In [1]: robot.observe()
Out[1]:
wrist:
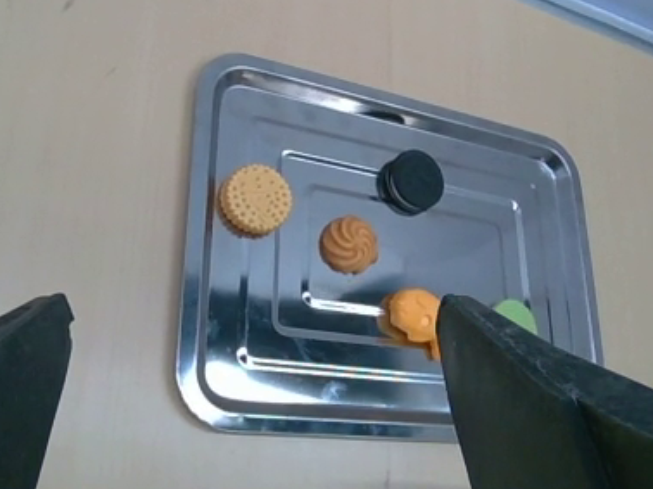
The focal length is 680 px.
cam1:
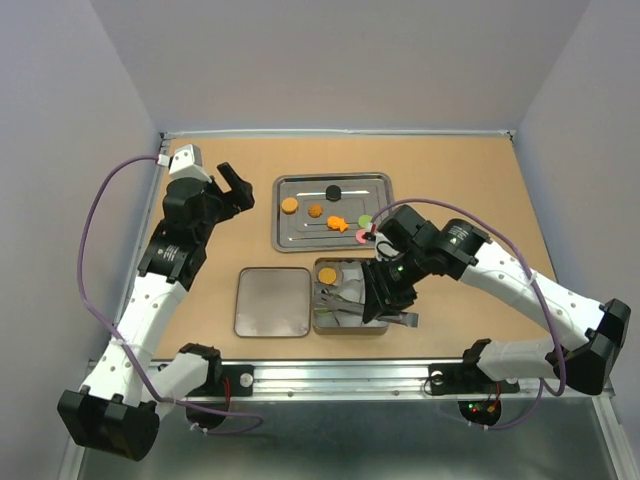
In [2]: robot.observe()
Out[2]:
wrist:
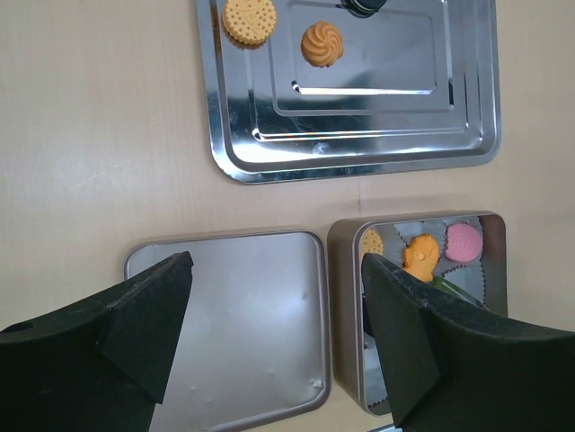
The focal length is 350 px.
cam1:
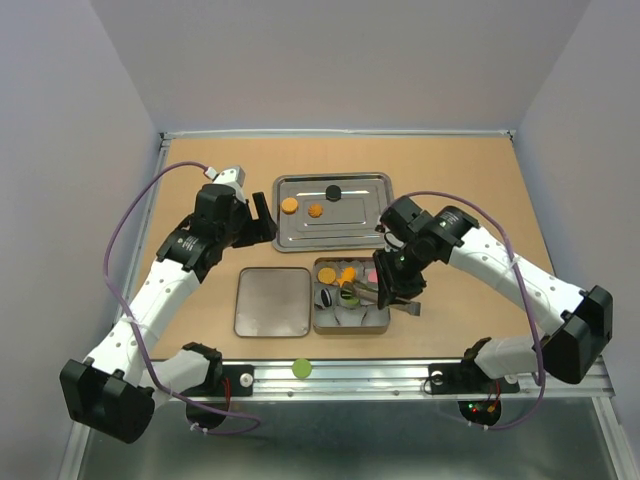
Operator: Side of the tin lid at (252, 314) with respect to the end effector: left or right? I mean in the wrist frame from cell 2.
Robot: Hmm, left.
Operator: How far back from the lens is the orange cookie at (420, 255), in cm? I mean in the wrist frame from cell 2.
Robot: It's about 35.2 cm away.
